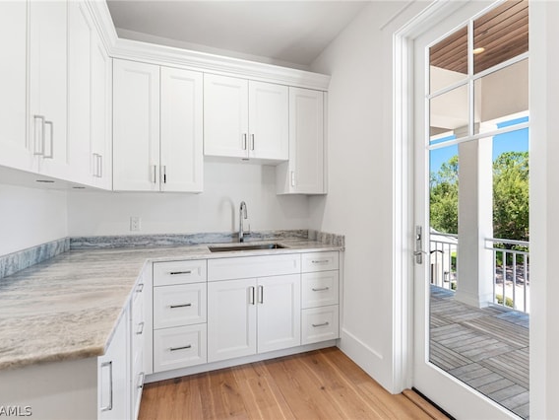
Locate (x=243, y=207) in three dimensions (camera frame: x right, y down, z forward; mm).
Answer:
(-350, -24, 2766)

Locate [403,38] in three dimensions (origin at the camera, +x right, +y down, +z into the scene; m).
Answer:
(0.82, -1.13, 1.89)

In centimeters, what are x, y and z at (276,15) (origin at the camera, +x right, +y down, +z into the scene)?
(-3, -155, 227)

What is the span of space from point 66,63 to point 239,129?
1.34 metres

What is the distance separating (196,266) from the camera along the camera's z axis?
2.07 meters

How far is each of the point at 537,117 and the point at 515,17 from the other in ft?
1.95

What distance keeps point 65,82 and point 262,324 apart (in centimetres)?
195

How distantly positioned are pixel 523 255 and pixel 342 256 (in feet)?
4.26

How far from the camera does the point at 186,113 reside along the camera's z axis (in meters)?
2.31

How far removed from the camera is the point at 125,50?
2.11 metres

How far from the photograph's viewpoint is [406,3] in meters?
1.74

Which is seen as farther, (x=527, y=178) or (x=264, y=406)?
(x=264, y=406)

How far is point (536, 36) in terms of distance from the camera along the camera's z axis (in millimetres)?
1166

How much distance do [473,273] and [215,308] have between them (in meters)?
1.69

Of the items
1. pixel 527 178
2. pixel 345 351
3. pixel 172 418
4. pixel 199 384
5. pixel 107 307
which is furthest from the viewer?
pixel 345 351

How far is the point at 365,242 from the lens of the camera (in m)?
2.18

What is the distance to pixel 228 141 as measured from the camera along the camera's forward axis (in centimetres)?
244

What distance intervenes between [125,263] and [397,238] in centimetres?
175

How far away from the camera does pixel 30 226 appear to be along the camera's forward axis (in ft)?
5.51

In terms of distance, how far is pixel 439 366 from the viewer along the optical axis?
1751 millimetres

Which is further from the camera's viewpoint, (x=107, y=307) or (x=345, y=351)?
(x=345, y=351)

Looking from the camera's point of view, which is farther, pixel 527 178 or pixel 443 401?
pixel 443 401

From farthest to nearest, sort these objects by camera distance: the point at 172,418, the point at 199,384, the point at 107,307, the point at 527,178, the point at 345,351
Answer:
the point at 345,351
the point at 199,384
the point at 172,418
the point at 527,178
the point at 107,307
